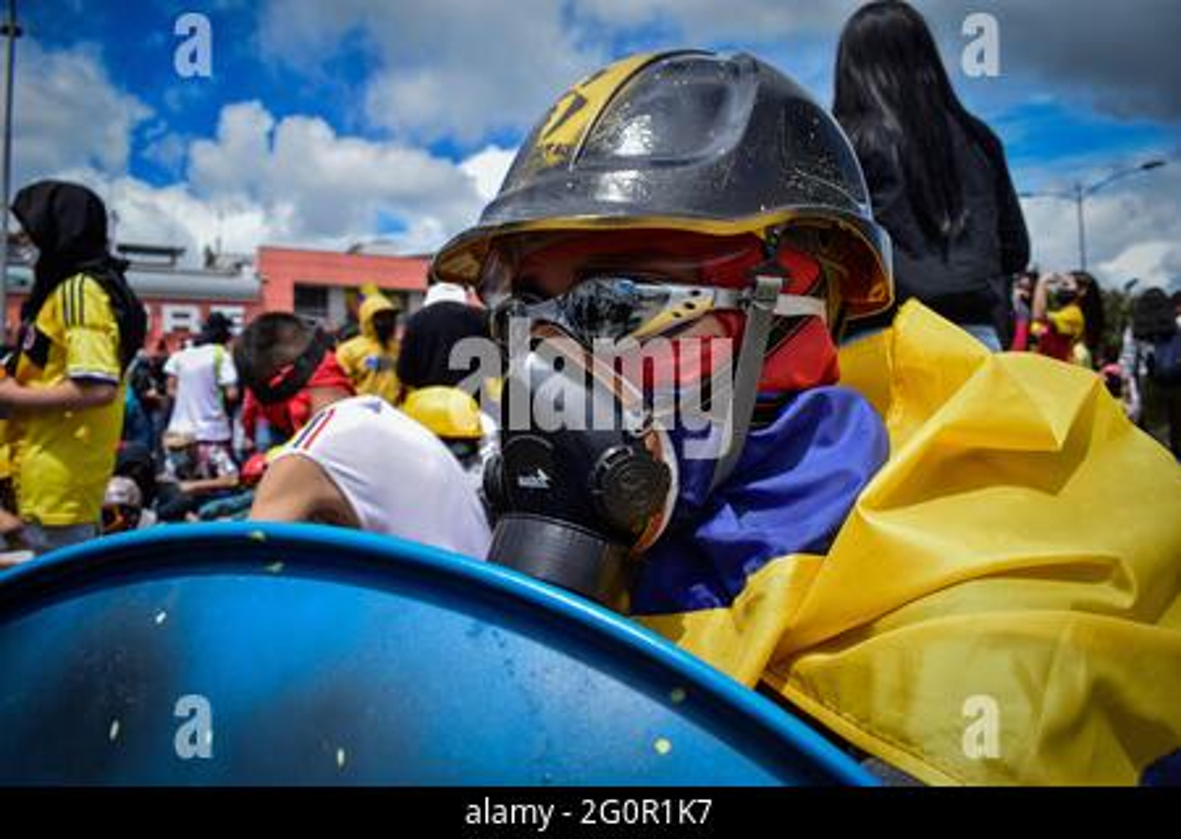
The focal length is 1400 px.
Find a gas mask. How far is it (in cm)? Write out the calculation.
Location: (604, 420)
Opposite edges: (520, 570), (683, 284)
Apparent span = √((683 - 520)² + (570 - 284)²) = 329 px
Actual span ≈ 20.2 cm
Depth = focal length × actual span / apparent span = 1400 × 20.2 / 329 = 86.0 cm
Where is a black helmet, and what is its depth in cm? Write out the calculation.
Location: (686, 166)
Opposite edges: (518, 161), (864, 182)
Apparent span = √((864 - 518)² + (182 - 161)²) = 347 px
Actual span ≈ 22.8 cm
Depth = focal length × actual span / apparent span = 1400 × 22.8 / 347 = 92.0 cm
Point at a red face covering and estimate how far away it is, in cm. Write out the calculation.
Location: (688, 266)
Opposite edges: (497, 255), (835, 347)
Apparent span = √((835 - 497)² + (347 - 255)²) = 350 px
Actual span ≈ 23.0 cm
Depth = focal length × actual span / apparent span = 1400 × 23.0 / 350 = 92.0 cm
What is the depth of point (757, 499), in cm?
85.8
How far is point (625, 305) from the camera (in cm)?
88.4
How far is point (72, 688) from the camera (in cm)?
67.7
